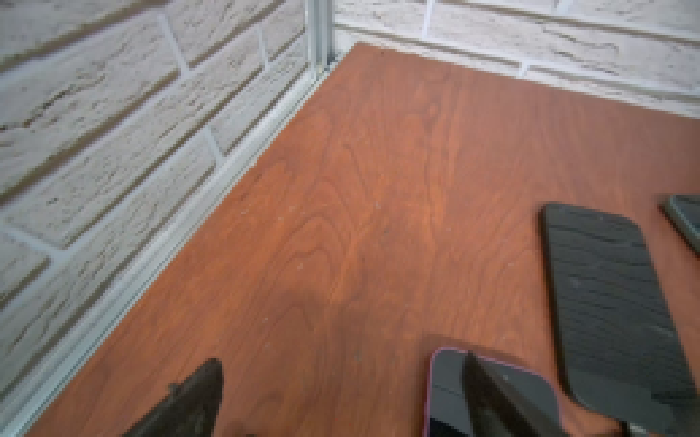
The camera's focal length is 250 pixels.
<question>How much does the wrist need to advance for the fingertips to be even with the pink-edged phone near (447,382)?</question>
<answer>2.7 centimetres</answer>
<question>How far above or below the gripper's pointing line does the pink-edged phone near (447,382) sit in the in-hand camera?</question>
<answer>5.5 centimetres down</answer>
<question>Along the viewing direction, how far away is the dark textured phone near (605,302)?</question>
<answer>17.2 centimetres</answer>
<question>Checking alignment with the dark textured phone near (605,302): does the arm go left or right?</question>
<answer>right</answer>
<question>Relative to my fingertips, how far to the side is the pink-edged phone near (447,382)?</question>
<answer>6.0 centimetres right</answer>
